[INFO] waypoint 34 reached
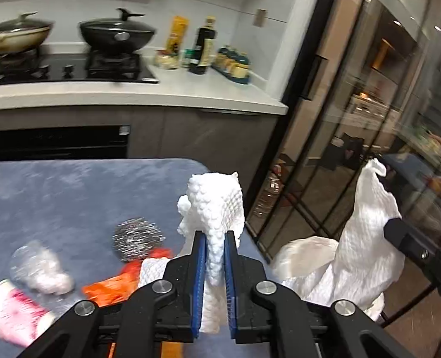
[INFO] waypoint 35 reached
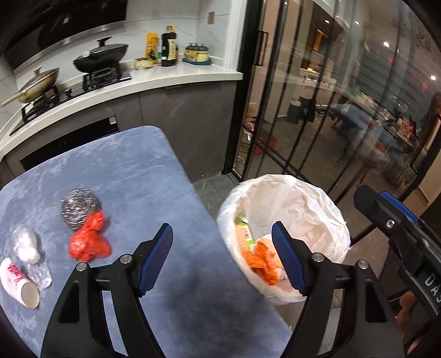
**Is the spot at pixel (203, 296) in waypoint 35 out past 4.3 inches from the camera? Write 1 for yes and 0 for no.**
1

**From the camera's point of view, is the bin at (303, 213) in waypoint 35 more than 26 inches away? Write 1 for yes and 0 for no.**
0

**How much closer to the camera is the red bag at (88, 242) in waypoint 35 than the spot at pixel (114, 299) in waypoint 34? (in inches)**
3.9

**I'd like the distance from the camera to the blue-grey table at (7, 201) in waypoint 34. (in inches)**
13.5

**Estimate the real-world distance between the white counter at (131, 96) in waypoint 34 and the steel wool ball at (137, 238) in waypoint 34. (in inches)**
20.5

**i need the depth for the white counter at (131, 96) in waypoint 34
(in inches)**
28.3

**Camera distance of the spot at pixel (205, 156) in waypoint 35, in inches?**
42.4

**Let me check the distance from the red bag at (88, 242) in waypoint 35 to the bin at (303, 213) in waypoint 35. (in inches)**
16.6

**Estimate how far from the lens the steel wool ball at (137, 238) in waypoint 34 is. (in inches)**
14.2

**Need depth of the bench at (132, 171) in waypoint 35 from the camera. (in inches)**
12.2

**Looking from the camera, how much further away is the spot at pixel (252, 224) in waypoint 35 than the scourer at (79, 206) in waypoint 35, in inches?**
8.0

